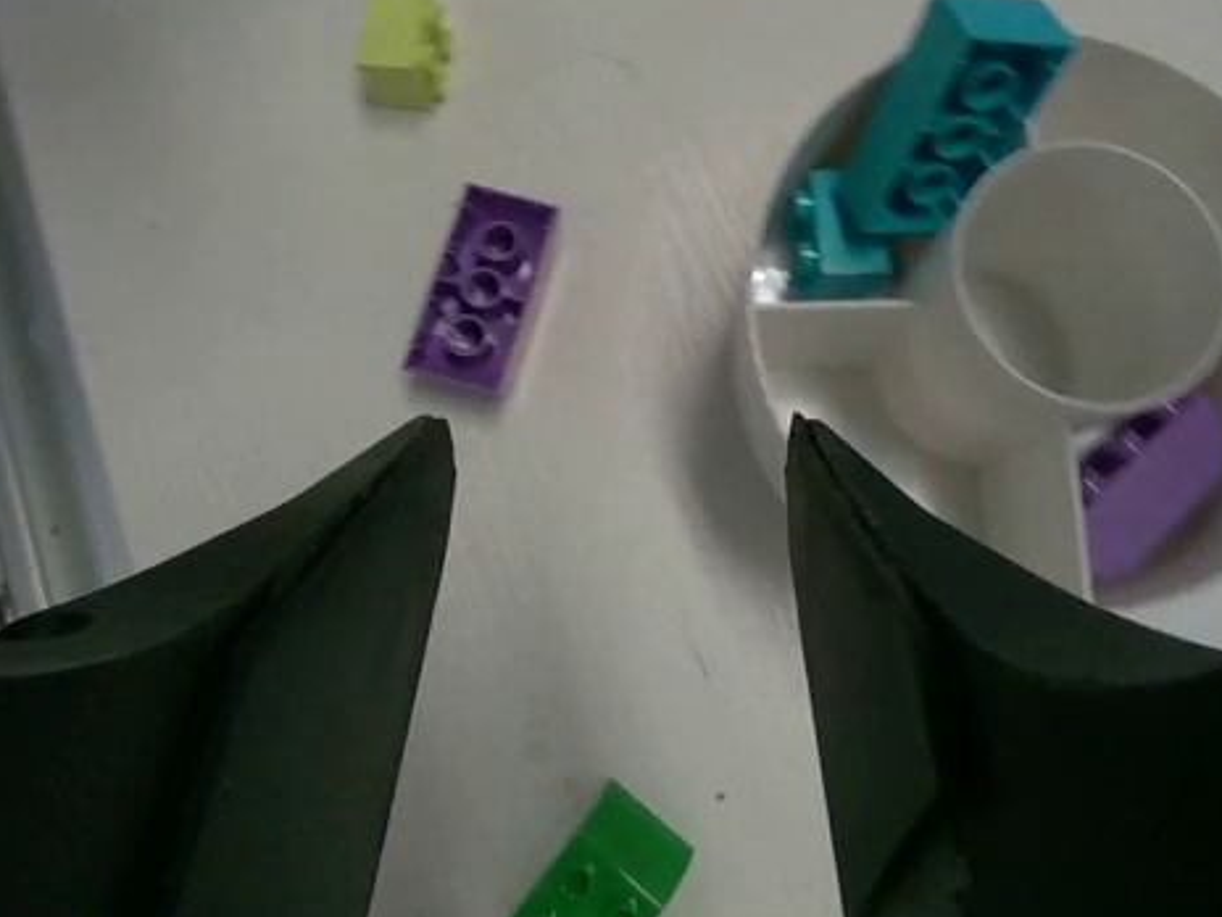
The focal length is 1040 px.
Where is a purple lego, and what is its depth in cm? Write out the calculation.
Location: (488, 285)
Edge pixels: (453, 382), (518, 198)
Size in the image = √((518 - 453)² + (382 - 198)²) = 195 px
Real size ≈ 6.2 cm
Distance from the camera = focal length · real size / size in the image = 1040 · 6.2 / 195 = 33.1 cm
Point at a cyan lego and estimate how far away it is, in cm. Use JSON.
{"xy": [986, 56], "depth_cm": 24.4}
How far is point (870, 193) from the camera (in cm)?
27.1
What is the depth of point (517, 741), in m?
0.31
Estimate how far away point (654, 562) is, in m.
0.32
